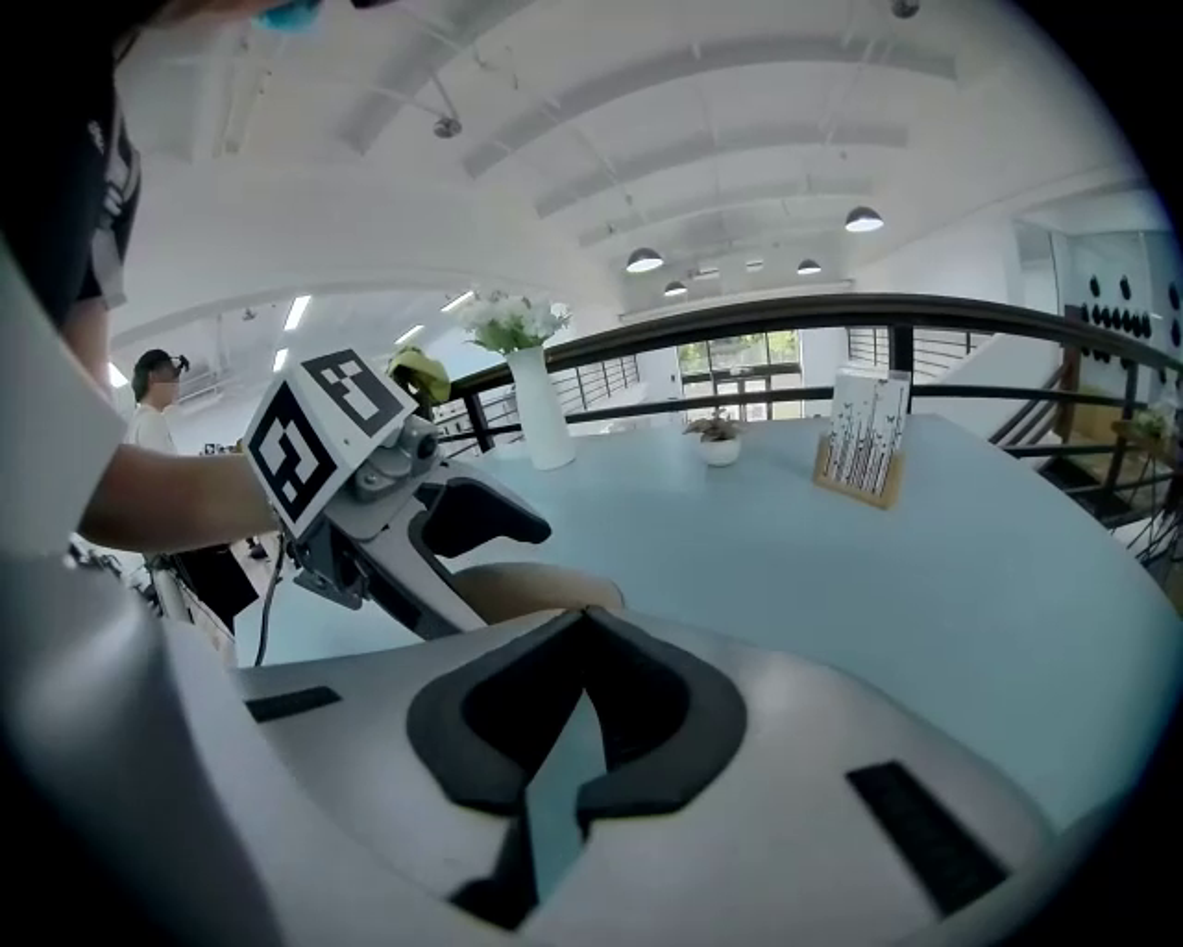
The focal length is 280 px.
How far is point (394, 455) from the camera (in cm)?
14.8
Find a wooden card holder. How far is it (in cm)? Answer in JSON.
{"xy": [823, 459], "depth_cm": 29.2}
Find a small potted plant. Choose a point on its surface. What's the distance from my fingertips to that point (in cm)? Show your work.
Where the fingertips would meet: pixel (571, 598), depth ≈ 10.7 cm
Small potted plant: pixel (716, 431), depth ≈ 38.7 cm
Forward = object depth − fingertip depth = 38.7 − 10.7 = 28.0 cm
Right of the fingertips ≈ 19.4 cm
Down from the fingertips ≈ -10.4 cm
Distance = √(forward² + right² + down²) = √(28.0² + 19.4² + (-10.4)²) = 35.6 cm
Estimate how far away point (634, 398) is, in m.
5.883
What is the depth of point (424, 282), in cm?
250.2
